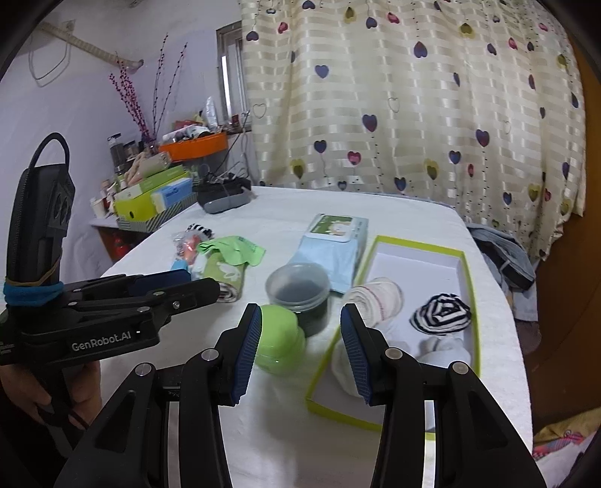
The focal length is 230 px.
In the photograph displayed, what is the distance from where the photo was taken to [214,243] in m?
0.342

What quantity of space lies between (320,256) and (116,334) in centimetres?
24.0

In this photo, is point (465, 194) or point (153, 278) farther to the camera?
point (465, 194)

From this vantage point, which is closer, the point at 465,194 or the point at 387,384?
the point at 387,384

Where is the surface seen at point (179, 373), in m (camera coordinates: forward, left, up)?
(0.069, 0.044, -0.045)

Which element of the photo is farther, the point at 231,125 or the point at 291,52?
the point at 231,125

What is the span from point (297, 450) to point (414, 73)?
89.4cm

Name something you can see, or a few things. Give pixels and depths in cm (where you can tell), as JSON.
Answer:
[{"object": "white cloth", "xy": [346, 370]}, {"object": "rolled cream towel", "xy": [376, 297], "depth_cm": 20.7}, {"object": "black-and-white striped sock ball", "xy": [441, 314], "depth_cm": 21.8}, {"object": "lime-edged box", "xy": [467, 286], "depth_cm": 24.8}]

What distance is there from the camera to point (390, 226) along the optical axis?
1.462 ft

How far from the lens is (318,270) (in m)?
0.258

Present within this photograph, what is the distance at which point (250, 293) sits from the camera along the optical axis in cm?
32.1

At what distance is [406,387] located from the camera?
0.190 feet

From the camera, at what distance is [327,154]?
2.389 ft

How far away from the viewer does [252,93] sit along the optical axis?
0.612m

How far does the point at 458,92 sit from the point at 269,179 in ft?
2.338

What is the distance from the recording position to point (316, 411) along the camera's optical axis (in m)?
0.167

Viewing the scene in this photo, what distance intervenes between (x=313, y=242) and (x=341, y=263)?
0.045 m

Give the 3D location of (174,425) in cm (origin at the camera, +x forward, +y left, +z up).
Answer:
(15.5, 12.3, -17.3)
